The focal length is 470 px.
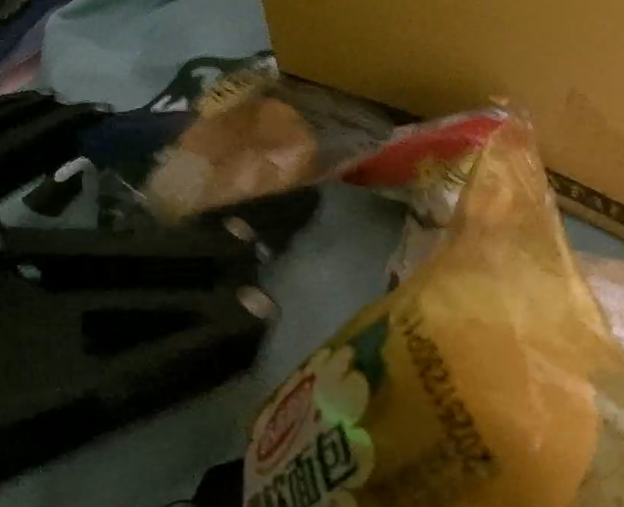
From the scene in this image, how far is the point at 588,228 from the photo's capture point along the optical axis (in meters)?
0.139

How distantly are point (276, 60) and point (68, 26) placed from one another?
0.179 metres

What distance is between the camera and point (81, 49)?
24.4 centimetres

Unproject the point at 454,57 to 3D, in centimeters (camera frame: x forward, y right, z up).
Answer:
(14.0, 4.5, 6.7)

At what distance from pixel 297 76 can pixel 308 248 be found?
0.090m

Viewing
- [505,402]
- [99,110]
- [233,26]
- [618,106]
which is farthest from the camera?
[233,26]

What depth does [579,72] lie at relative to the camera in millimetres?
112

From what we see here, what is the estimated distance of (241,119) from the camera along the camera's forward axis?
0.162 m

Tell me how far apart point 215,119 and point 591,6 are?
128mm

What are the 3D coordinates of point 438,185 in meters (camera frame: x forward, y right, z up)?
(0.121, 0.034, 0.019)

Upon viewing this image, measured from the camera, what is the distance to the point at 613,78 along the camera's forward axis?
0.105 meters

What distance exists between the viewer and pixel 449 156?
0.403ft

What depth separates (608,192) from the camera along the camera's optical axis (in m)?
0.137

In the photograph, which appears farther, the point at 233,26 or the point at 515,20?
the point at 233,26

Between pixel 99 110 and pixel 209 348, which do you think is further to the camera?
pixel 99 110

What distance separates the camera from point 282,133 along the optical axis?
15.8cm

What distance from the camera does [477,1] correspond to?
11.7 centimetres

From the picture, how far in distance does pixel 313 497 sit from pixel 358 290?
0.279 ft

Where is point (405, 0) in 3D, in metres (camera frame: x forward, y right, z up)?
(0.133, 0.028, 0.084)

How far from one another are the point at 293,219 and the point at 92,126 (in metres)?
0.082

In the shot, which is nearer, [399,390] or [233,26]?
[399,390]

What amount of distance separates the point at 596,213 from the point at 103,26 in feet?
0.973

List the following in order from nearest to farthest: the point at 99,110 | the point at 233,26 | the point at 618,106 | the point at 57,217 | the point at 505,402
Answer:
the point at 505,402 < the point at 618,106 < the point at 99,110 < the point at 57,217 < the point at 233,26
